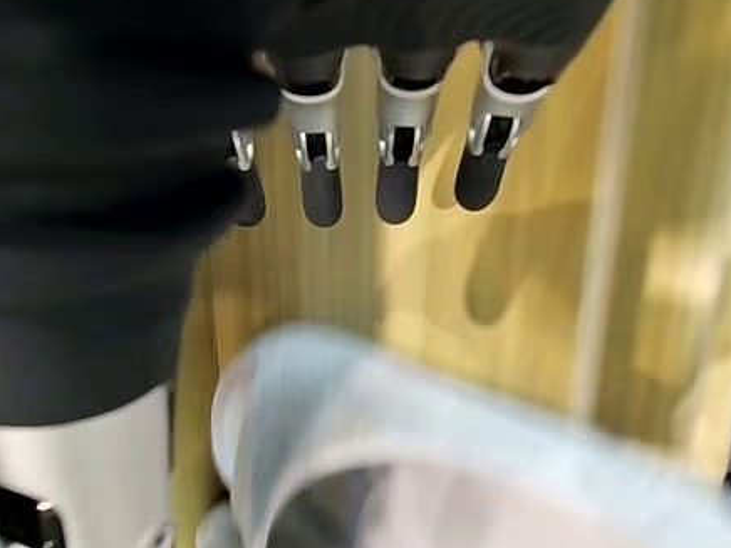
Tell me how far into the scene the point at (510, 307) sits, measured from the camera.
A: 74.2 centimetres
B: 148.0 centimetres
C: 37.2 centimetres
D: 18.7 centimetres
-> D
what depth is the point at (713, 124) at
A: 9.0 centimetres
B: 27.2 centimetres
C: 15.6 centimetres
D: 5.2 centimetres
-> C
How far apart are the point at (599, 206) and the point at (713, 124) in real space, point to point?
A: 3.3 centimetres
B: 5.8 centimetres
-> A
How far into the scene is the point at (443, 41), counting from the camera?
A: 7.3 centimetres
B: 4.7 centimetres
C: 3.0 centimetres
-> A
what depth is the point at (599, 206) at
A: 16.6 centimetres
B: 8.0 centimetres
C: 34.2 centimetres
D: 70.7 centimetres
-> A
